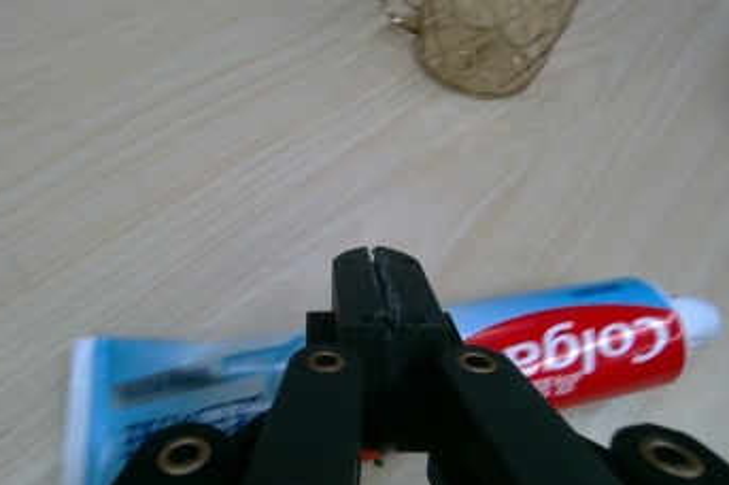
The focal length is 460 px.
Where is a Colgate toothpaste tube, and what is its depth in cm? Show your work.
Location: (596, 337)
Endpoints: (580, 286), (598, 398)
Apparent size = √((598 − 580)² + (398 − 286)²) = 113 px
Actual size ≈ 3.5 cm
Depth = focal length × actual size / apparent size = 460 × 3.5 / 113 = 14.2 cm
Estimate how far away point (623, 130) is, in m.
0.245
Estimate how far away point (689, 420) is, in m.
0.161
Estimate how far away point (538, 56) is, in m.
0.235
